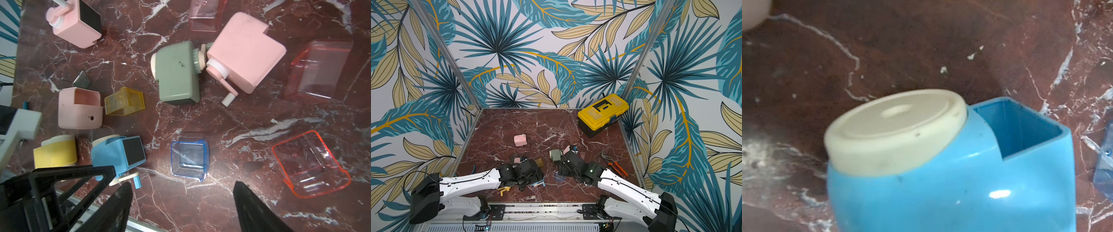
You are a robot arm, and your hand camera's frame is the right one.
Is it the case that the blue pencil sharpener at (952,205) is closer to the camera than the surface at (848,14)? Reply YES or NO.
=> YES
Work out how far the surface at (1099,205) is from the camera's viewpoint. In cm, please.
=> about 18.7 cm
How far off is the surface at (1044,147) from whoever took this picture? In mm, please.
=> about 89 mm
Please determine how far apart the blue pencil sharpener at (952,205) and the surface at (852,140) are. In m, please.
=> about 0.035 m
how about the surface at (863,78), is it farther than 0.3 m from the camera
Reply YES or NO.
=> NO
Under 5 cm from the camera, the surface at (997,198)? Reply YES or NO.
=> NO
